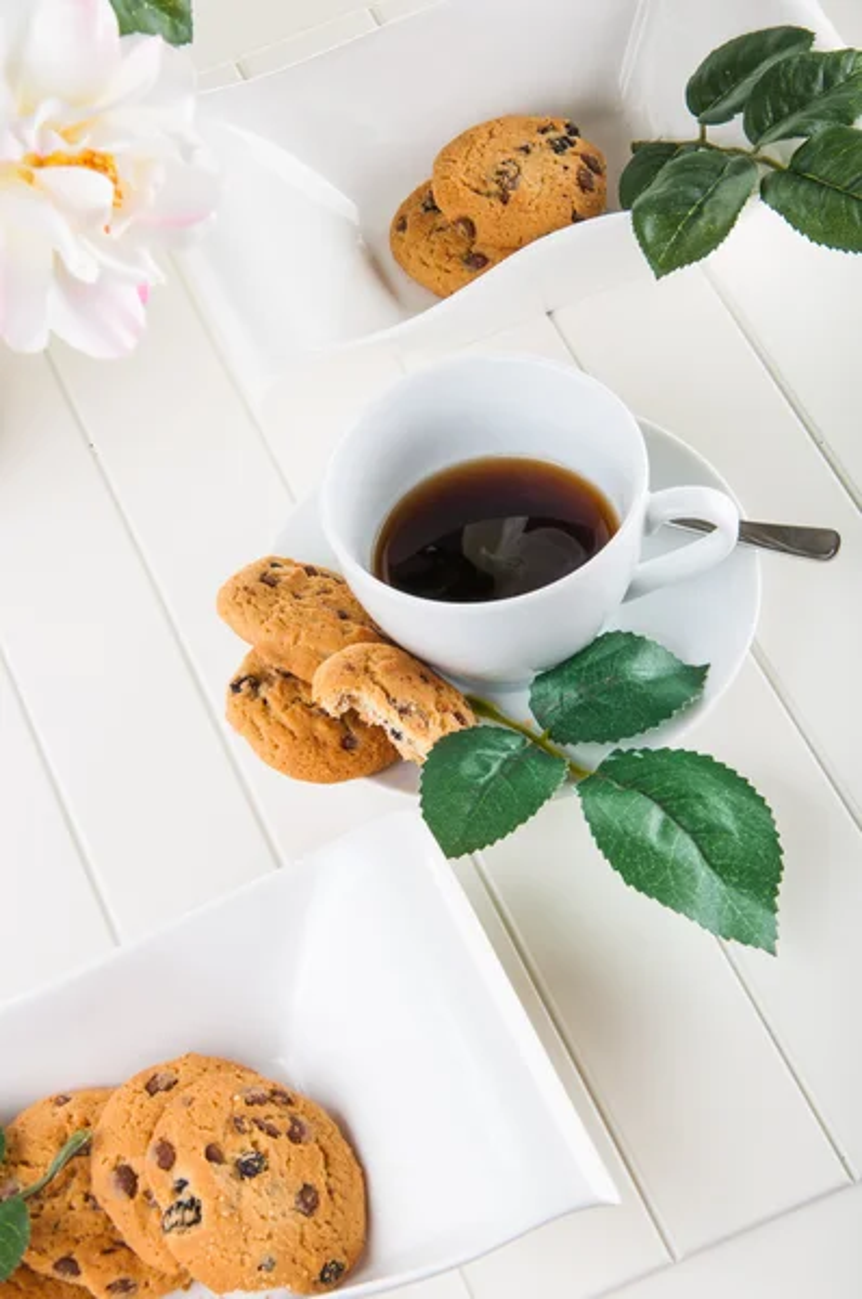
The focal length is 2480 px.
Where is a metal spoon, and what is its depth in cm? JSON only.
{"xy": [778, 538], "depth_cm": 73.6}
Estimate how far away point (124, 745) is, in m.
0.77
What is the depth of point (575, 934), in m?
0.72
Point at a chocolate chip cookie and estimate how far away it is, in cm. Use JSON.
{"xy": [256, 1189], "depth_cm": 64.2}
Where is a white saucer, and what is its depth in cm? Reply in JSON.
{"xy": [657, 615], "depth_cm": 71.8}
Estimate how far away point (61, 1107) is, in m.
0.67
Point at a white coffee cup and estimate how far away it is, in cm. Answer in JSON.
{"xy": [529, 431], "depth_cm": 71.8}
